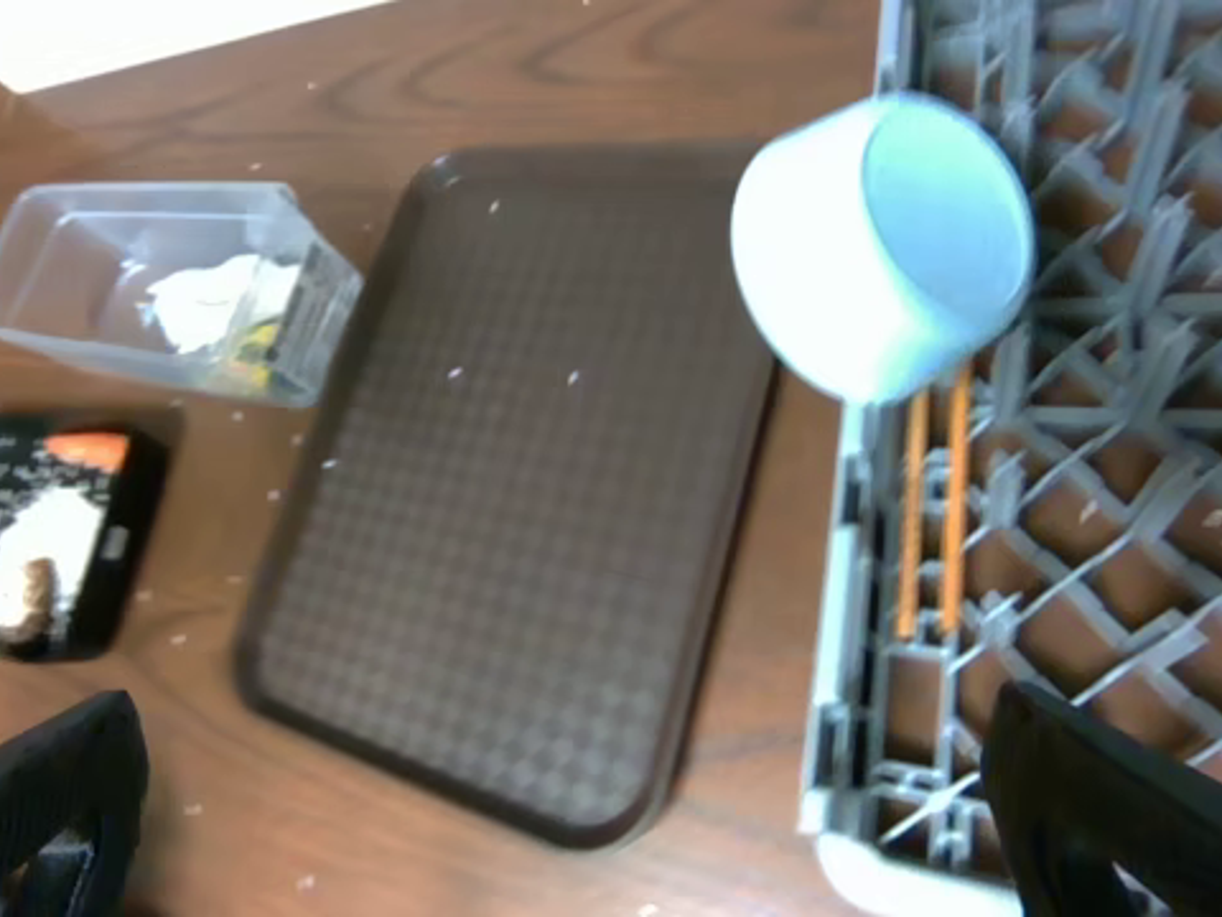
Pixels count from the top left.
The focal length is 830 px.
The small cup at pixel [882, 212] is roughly 0.11m across.
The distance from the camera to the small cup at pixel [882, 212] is 0.28m.
